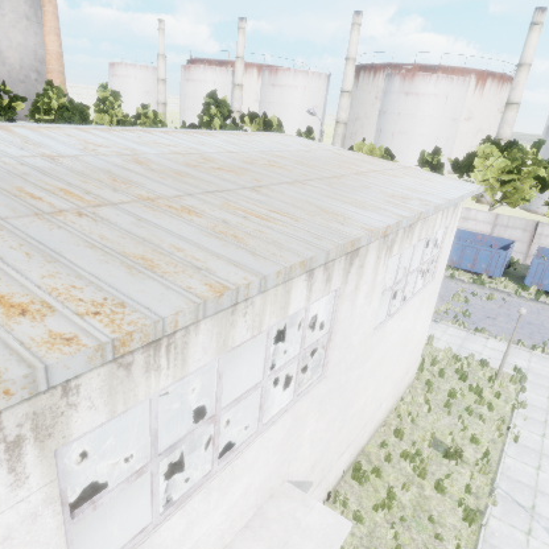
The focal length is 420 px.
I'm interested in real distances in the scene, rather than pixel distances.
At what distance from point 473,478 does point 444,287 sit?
17.9m

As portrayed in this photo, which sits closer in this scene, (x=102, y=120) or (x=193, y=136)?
(x=193, y=136)

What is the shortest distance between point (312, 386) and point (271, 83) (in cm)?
8026

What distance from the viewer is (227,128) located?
54.3 metres

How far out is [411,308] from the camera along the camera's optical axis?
43.4 ft

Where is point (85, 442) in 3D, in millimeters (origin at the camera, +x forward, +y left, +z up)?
(12486, 5760, -5128)

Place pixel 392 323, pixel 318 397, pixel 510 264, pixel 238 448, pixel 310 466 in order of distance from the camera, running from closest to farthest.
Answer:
pixel 238 448 → pixel 318 397 → pixel 310 466 → pixel 392 323 → pixel 510 264

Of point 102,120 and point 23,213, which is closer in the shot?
point 23,213

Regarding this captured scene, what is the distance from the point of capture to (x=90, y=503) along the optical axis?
163 inches

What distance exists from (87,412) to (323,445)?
290 inches

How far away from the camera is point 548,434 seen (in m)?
15.4

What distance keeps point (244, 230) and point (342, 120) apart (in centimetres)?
7257

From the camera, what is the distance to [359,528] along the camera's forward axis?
10.9 m

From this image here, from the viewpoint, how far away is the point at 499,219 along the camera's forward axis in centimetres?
3676

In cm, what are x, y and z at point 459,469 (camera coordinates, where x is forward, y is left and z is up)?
(1328, -589, -621)

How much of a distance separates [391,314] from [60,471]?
957 centimetres

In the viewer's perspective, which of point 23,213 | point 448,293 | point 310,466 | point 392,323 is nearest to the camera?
point 23,213

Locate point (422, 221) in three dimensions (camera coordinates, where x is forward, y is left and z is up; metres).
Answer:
(11.32, -3.91, 1.39)

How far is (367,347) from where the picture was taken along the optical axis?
10485 millimetres

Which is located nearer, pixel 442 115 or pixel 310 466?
pixel 310 466

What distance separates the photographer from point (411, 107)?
66.7 metres

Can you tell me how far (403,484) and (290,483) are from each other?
5.13 meters

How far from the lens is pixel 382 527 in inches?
433
